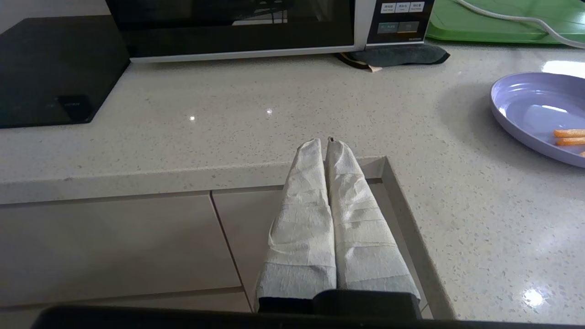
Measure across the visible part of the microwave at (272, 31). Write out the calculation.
Actual size ≈ 48.3 cm
Edges: (119, 31), (425, 31)
Apparent size = 425 - 119 = 306 px
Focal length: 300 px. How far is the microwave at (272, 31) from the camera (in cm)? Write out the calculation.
Depth = focal length · actual size / apparent size = 300 · 48.3 / 306 = 47.4 cm
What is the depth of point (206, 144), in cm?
37.3
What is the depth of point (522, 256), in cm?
26.1
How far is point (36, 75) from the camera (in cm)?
50.5
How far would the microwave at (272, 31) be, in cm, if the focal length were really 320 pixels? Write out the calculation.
Depth = focal length · actual size / apparent size = 320 · 48.3 / 306 = 50.5 cm
